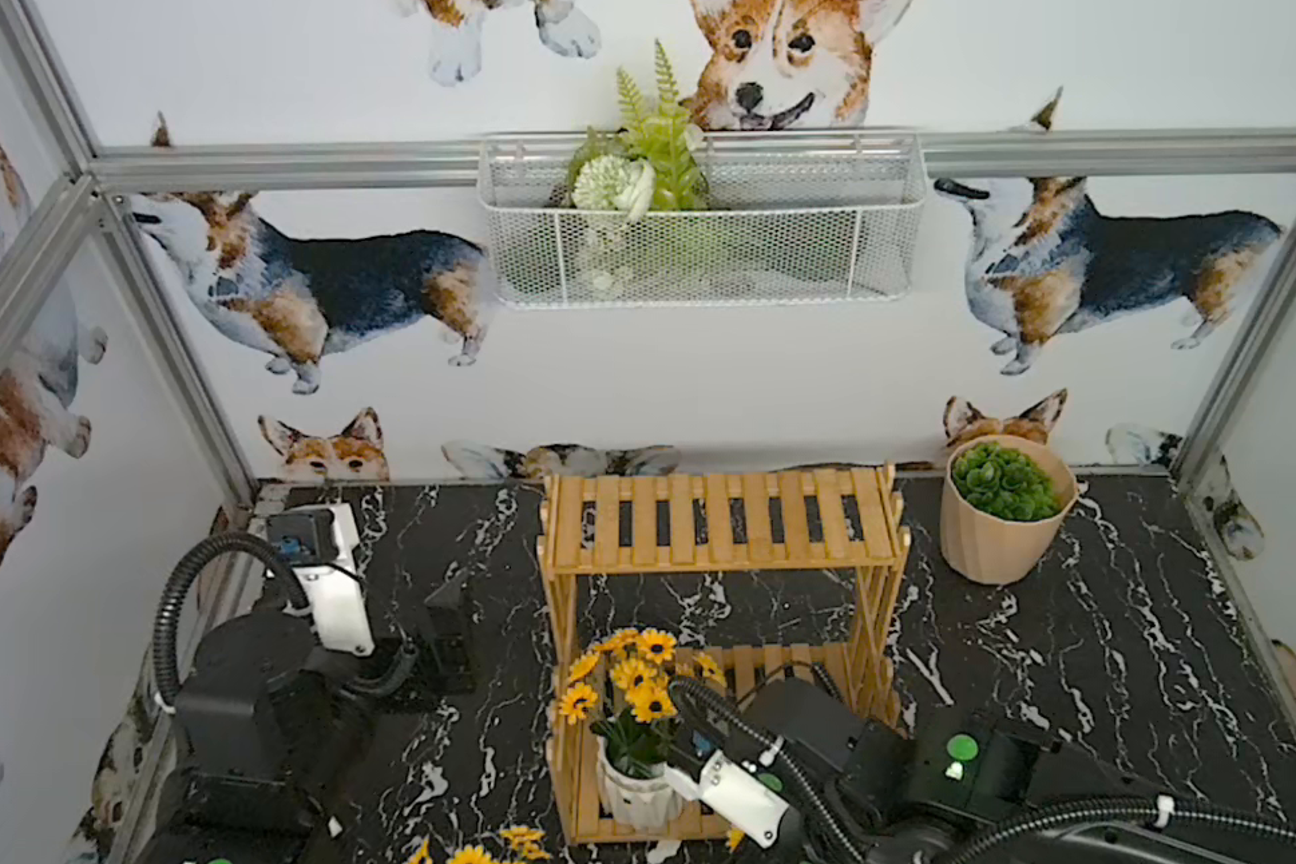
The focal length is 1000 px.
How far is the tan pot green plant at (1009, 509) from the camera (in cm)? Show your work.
True span ≈ 16.7 cm
Opposite edges: (1009, 435), (1009, 583)
Span in pixels = 583 − 435 = 148 px
Depth = focal length × true span ÷ span in pixels = 1000 × 16.7 ÷ 148 = 112.8 cm
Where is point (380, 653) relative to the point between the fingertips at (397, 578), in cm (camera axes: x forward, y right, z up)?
-9.5, 1.6, -4.4
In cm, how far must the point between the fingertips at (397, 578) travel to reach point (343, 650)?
10.7
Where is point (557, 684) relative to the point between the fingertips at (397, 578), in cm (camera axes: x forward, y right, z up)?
16.1, 9.2, -9.3
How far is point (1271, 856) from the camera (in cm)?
45.7
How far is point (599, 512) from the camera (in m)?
0.826
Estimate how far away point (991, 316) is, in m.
1.116
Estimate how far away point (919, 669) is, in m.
1.065
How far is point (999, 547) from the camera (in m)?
1.063
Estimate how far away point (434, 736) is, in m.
1.014
